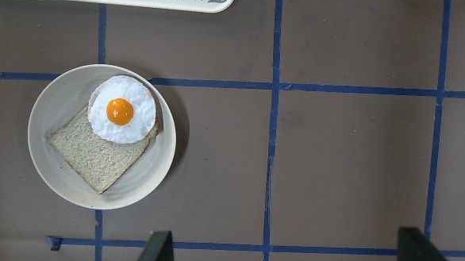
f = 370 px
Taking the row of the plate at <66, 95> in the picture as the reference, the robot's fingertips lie below it.
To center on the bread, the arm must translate left.
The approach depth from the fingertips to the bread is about 34.4cm.
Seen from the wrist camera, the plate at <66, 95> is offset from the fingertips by 27.3cm to the left.
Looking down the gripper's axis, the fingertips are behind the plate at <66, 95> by 35.0cm.
